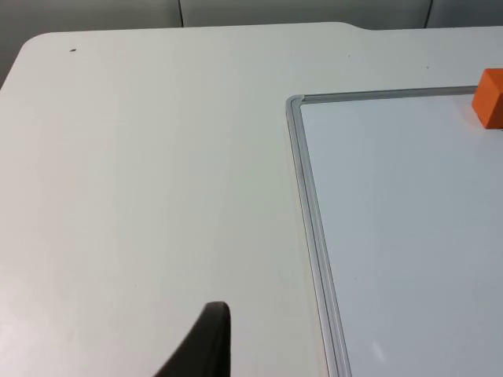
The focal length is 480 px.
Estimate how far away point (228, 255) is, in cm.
45.1
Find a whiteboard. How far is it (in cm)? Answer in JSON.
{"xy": [402, 170], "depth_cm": 52.2}
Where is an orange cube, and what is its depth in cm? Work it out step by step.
Pixel: (488, 100)
Opposite edges: (487, 68), (487, 128)
Size in pixels = 128 - 68 = 60 px
Physical size ≈ 6.7 cm
Distance from the camera = focal length × physical size / size in pixels = 480 × 6.7 / 60 = 53.6 cm
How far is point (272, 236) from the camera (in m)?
0.466
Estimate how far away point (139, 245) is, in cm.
45.7
